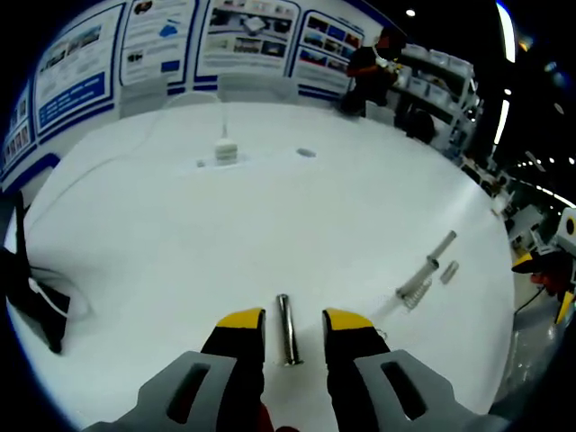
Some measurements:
[INFO] depth of the short grey metal pin @ (286, 329): 12.6 centimetres
[INFO] pixel (195, 337) vs pixel (228, 91) farther: pixel (228, 91)
[INFO] depth reading for pixel (206, 143): 34.1 centimetres
[INFO] pixel (215, 251)/pixel (398, 148) farther from lens: pixel (398, 148)
[INFO] farther item, pixel (406, 156) vs pixel (202, 265): pixel (406, 156)
[INFO] range pixel (206, 143) to the short grey metal pin @ (286, 329): 36.3 centimetres
